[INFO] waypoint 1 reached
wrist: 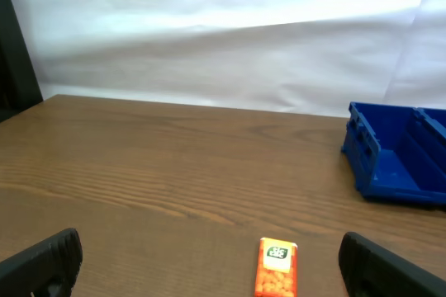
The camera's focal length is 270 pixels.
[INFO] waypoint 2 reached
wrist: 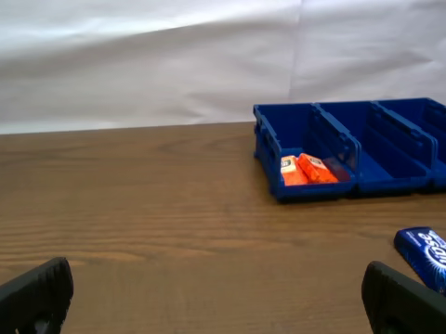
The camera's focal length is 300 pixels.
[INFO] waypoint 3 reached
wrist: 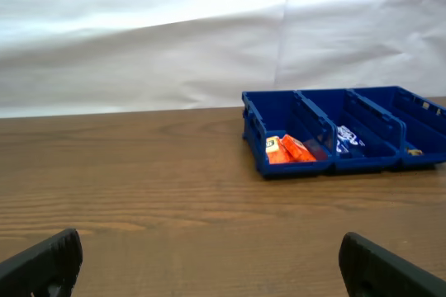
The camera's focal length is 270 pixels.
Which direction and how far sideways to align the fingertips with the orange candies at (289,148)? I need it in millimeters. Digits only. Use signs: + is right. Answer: 106
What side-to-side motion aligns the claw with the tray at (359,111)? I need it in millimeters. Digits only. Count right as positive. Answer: 234
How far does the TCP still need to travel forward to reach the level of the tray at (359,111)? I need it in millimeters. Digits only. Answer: 369
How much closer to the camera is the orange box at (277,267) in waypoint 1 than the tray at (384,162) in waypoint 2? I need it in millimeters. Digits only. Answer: 188
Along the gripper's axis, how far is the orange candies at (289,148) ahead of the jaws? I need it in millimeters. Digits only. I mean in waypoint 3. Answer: 290
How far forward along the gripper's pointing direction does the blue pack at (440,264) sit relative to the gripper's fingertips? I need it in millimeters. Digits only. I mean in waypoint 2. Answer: 145
